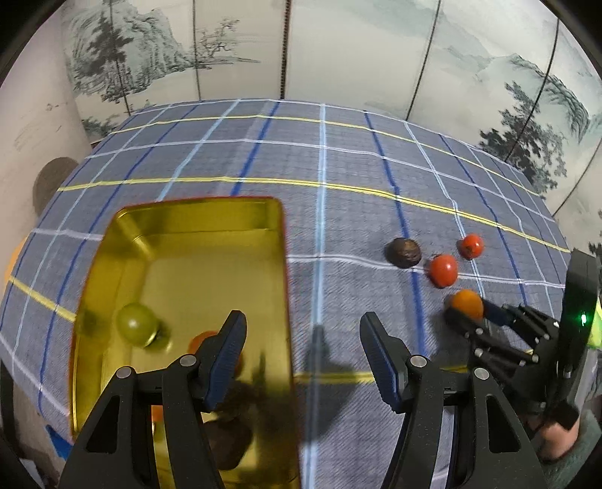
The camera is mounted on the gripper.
how far away is the painted folding screen at (338,56) from the green grape at (136,323) Answer: 35.1 in
Which is closer: the gold tin at (202,201), the spot at (246,140)? Answer: The gold tin at (202,201)
Depth of the painted folding screen at (338,56) from the viewer? Answer: 22.6 in
Farther one, the spot at (194,309) or the green grape at (136,323)? Answer: The spot at (194,309)
How far does the camera sit from the spot at (243,275)? Answer: 8.1 in
Estimate depth: the spot at (364,220). Answer: 10.1 in
What is the distance between the camera and the spot at (408,118)? Answer: 28.8 in
the depth at the spot at (253,323)? Answer: 7.2 in
